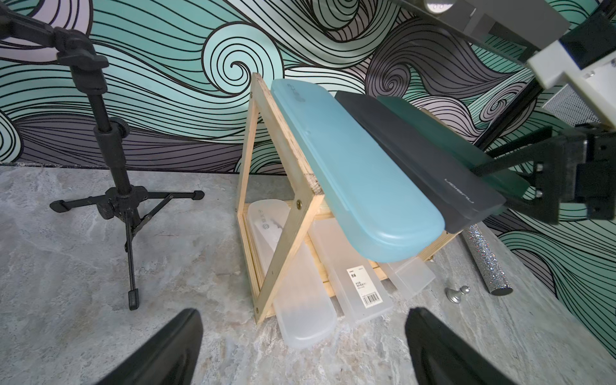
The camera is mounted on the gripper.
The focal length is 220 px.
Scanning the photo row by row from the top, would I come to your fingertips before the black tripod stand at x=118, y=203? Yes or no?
No.
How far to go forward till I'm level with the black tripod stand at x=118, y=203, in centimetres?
16.7 cm.
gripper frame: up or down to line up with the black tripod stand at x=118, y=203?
Down.
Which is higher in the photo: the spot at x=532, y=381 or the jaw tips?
The jaw tips.
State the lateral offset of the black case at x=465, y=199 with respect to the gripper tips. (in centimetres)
14.3 cm to the right.
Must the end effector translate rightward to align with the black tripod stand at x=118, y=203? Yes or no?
No.
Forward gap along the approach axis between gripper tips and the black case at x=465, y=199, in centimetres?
10.7 cm.
